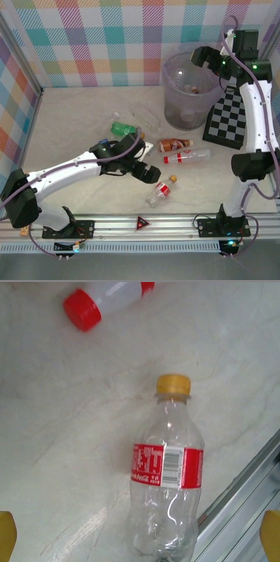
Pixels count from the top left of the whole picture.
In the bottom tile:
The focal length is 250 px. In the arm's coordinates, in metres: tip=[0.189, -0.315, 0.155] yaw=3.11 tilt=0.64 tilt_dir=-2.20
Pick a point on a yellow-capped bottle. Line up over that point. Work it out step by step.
Yellow-capped bottle: at (166, 475)
Spot straight below the gripper: (78, 480)
Error right in the image ≈ 0.056 m
Error up in the image ≈ 0.007 m
Image right, in the arm's axes = (cos(yaw), sin(yaw)) = (cos(3.11), sin(3.11)) = (-1.000, 0.032)
Image up, in the arm's axes = (-sin(yaw), cos(yaw)) = (-0.032, -1.000)
Move = error right · image right + error up · image up = 0.056 · (-1.000, 0.032) + 0.007 · (-0.032, -1.000) = (-0.056, -0.005) m
New position = tip + move = (0.189, -0.315) + (-0.056, -0.005) = (0.133, -0.320) m
Distance to move = √((-0.056)² + (-0.005)²) = 0.056 m
Lined up to begin with (within 0.02 m)? 0.056 ≥ 0.02, so no
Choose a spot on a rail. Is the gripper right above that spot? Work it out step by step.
Rail: at (251, 488)
Spot straight below the gripper: (78, 480)
Error right in the image ≈ 0.203 m
Error up in the image ≈ -0.022 m
Image right, in the arm's axes = (cos(yaw), sin(yaw)) = (cos(3.11), sin(3.11)) = (-1.000, 0.032)
Image up, in the arm's axes = (-sin(yaw), cos(yaw)) = (-0.032, -1.000)
Move = error right · image right + error up · image up = 0.203 · (-1.000, 0.032) + (-0.022) · (-0.032, -1.000) = (-0.202, 0.028) m
New position = tip + move = (0.189, -0.315) + (-0.202, 0.028) = (-0.013, -0.287) m
Distance to move = √((-0.202)² + 0.028²) = 0.204 m
Lined up (within 0.02 m)? 0.204 ≥ 0.02, so no
